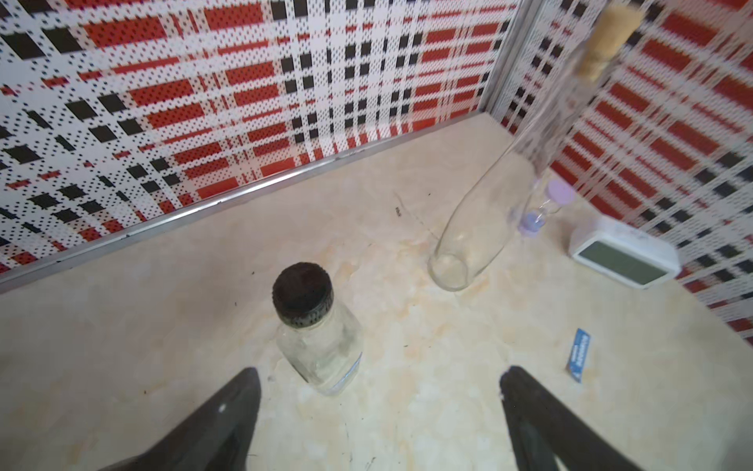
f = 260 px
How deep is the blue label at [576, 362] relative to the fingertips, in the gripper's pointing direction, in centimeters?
20.4
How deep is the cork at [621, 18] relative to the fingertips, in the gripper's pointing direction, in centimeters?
13.1
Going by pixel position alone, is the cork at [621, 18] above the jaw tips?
yes
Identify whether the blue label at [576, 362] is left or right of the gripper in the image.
right
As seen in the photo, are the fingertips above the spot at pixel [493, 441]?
yes
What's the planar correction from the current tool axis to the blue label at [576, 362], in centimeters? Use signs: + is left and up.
-28.9, -24.6
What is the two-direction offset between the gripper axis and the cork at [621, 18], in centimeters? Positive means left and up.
-14.3, 12.3
